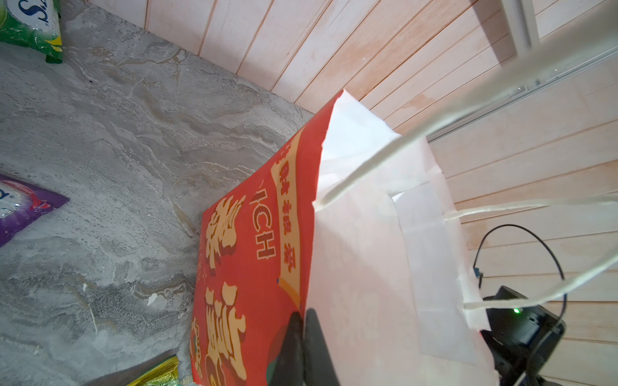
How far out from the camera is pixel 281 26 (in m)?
0.362

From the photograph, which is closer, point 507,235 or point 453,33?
point 453,33

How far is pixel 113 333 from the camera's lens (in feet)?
0.741

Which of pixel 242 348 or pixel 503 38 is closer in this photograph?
pixel 242 348

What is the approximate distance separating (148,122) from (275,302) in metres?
0.326

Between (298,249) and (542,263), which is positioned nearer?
(298,249)

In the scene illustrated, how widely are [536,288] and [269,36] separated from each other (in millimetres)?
744

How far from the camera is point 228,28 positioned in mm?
354

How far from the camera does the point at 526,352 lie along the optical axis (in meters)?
0.273

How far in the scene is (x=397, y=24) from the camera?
38.3cm

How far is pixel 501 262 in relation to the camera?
533 mm

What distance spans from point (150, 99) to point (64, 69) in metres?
0.087

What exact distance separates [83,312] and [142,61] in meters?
0.316

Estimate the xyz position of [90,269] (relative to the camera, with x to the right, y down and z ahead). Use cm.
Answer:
(-22.5, 7.0, 22.9)

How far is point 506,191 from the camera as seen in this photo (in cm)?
53.9

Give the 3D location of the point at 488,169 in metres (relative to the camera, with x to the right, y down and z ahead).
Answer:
(0.488, -0.072, 0.569)

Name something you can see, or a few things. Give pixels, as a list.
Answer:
- tall red paper bag (247, 267)

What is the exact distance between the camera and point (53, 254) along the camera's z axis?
215mm
